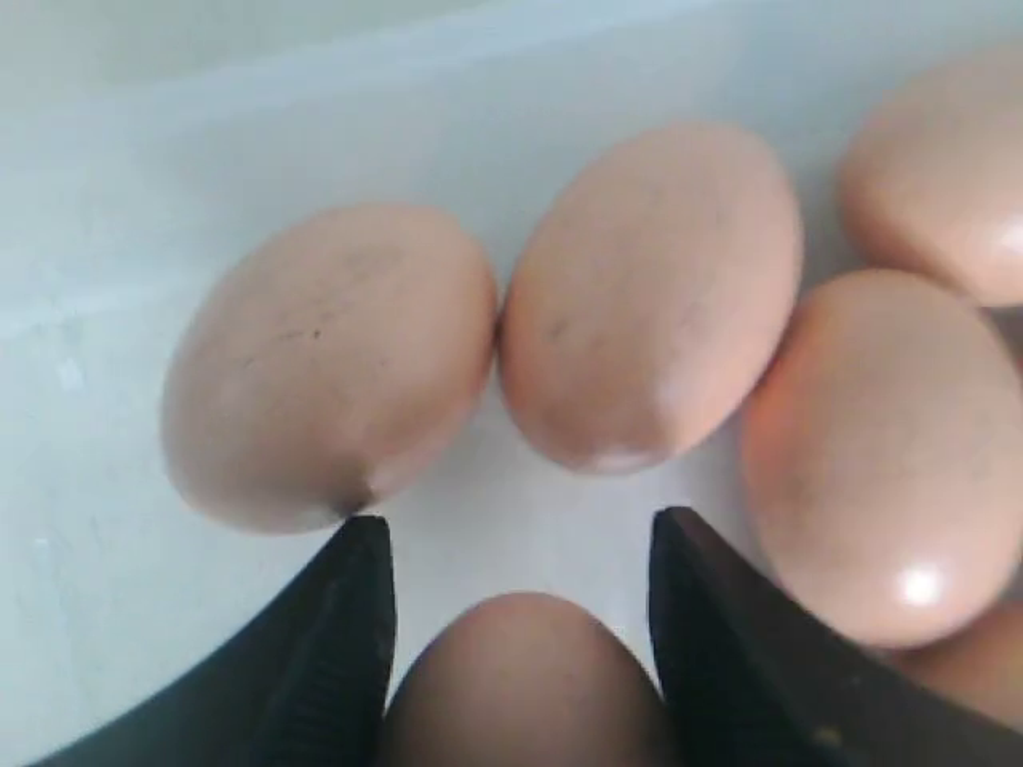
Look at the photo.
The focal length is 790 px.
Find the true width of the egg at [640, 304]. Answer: 41 mm.
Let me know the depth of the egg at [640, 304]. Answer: 114 mm.
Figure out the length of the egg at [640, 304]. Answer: 60 mm.
